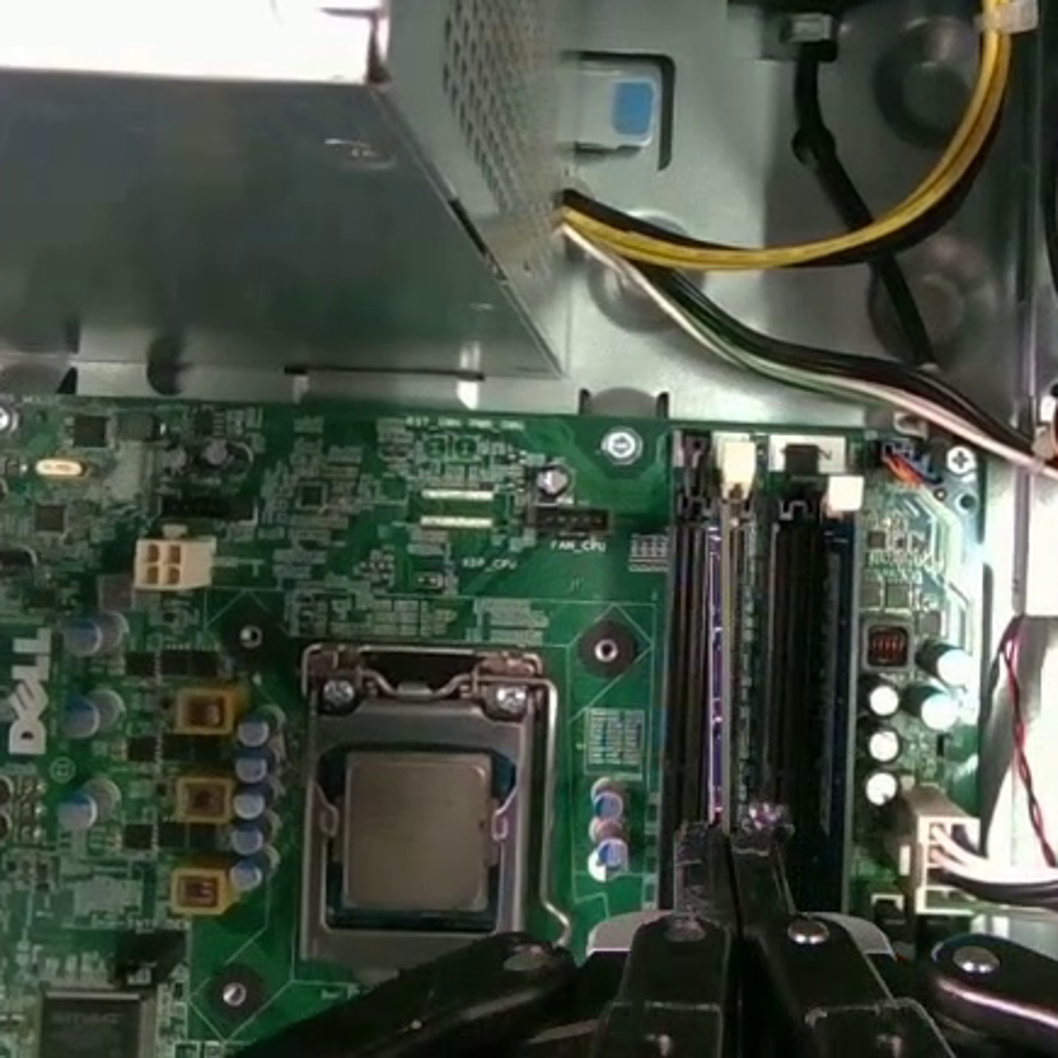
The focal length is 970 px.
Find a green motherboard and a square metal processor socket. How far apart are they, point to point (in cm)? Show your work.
Green motherboard: pixel (290, 699), depth ≈ 20.3 cm
Square metal processor socket: pixel (419, 808), depth ≈ 19.7 cm
Offset across the image ≈ 3.6 cm
Depth offset = 20.3 - 19.7 = 0.6 cm
Straight-line distance = √(offset across the image² + depth offset²) = √(3.6² + 0.6²) = 3.6 cm
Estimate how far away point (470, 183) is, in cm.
9.7
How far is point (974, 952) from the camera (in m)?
0.097
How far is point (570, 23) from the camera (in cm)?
19.6
